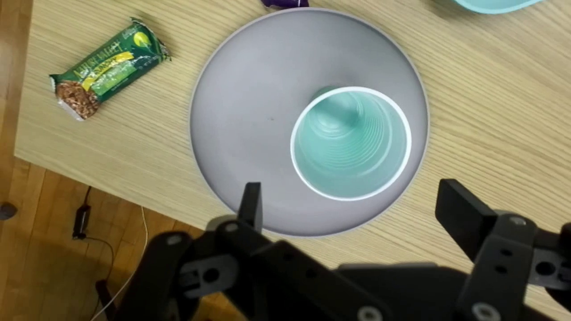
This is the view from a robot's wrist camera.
the depth at the plate at pixel (240,112)? ~14.4 in
Please tell me the depth of the cup at pixel (352,147) as seen from the camera. ~13.1 in
Give the depth of pixel (510,298) relative to the camera. ~3.0 in
Camera distance of pixel (6,246)? ~57.2 in
Measure the straight-line distance from the plate at pixel (240,112) to the cup at pixel (352,147). ~5.1 in
How far off is pixel (280,257) from whoever took this picture? ~3.7 in
distance from camera to pixel (482,158)? ~14.8 in
